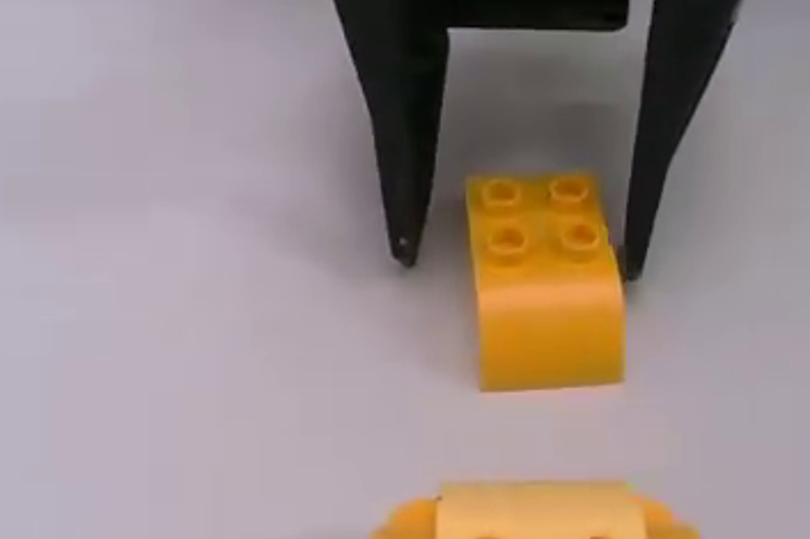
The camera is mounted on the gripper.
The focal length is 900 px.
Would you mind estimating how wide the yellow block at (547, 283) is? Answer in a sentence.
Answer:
To grasp the yellow block at (547, 283), the gripper must open about 31mm.
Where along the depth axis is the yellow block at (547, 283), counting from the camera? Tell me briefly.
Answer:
The scene depth at the yellow block at (547, 283) is 194mm.
